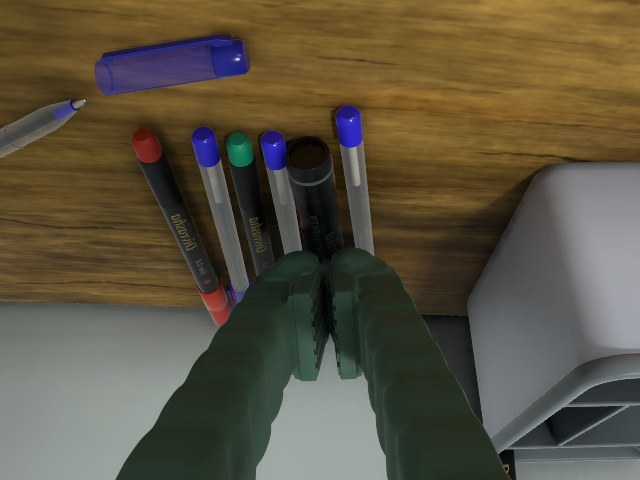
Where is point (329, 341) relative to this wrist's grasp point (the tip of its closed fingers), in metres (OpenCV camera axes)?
(0.002, 0.029, 0.076)

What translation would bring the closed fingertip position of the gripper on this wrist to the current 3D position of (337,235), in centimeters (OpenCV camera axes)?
(0.3, -2.7, -1.1)

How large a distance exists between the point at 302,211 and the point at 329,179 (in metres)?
0.019

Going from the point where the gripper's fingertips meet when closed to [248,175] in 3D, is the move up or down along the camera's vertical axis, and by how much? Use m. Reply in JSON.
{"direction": "up", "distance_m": 0.047}

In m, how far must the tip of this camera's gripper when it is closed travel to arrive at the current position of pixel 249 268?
0.053

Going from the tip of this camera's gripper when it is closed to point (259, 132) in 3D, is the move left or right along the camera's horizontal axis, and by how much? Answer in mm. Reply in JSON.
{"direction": "left", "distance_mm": 23}

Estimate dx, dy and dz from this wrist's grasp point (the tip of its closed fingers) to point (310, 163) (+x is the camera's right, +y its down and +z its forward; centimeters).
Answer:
(-0.6, -5.0, -4.6)

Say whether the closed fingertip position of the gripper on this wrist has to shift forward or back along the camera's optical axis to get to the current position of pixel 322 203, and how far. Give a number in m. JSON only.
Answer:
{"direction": "back", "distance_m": 0.034}

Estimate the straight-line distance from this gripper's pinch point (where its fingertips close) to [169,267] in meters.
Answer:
0.081

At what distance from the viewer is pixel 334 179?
19.7 centimetres

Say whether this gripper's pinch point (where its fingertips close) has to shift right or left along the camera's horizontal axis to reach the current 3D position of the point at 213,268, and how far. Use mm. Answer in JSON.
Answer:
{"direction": "left", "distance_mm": 52}

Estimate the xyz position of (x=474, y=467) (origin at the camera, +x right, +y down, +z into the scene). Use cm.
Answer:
(2.7, 4.0, 10.2)

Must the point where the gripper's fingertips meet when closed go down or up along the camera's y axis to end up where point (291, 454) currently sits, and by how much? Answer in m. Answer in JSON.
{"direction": "down", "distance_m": 0.077}

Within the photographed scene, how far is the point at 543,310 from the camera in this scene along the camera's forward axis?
0.659 ft

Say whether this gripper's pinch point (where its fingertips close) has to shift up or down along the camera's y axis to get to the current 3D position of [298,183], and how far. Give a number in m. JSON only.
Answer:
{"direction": "up", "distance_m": 0.044}

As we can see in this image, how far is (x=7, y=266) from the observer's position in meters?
0.261

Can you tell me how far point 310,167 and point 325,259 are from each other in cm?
5.6

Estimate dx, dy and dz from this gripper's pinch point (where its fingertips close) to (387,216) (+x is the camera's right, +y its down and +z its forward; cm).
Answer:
(2.4, -3.5, 0.2)

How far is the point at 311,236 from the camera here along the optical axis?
0.217m

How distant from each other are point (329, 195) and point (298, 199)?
0.035ft
